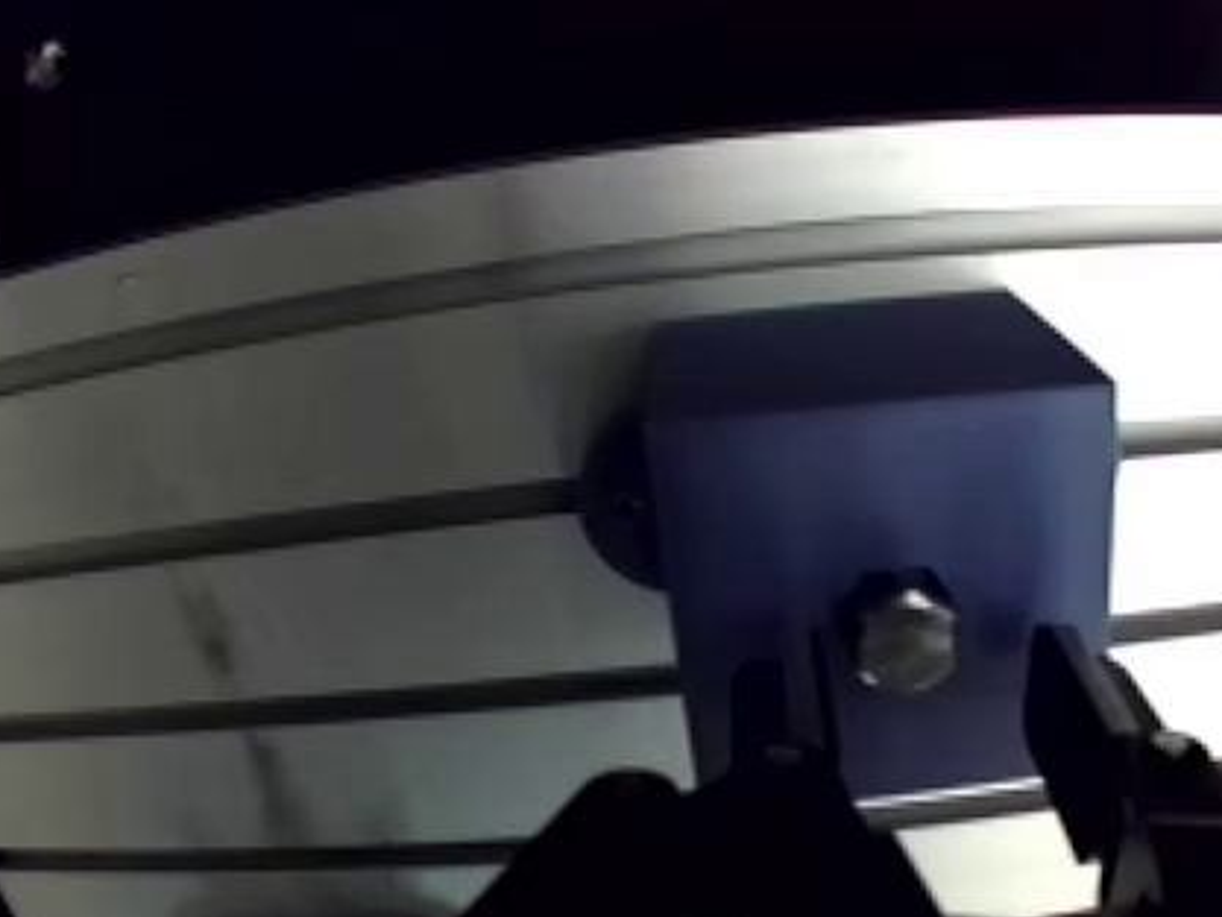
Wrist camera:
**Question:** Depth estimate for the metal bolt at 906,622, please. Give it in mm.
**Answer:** 176mm, roughly.

